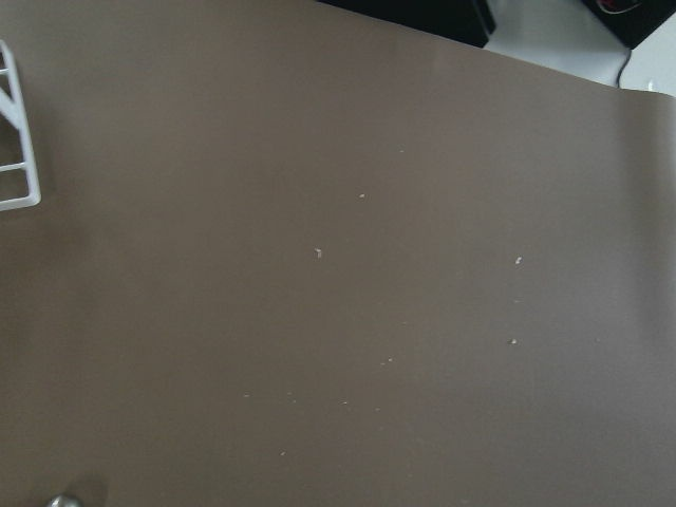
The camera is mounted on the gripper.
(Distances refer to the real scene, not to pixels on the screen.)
The vector from point (440, 88) to point (136, 462) has a length of 16 in.
Point (136, 462) appears at a camera distance of 13 in.
From point (116, 420) to point (448, 124) it is 14 in.
Comparing point (116, 420) and point (440, 88), the more distant object is point (440, 88).
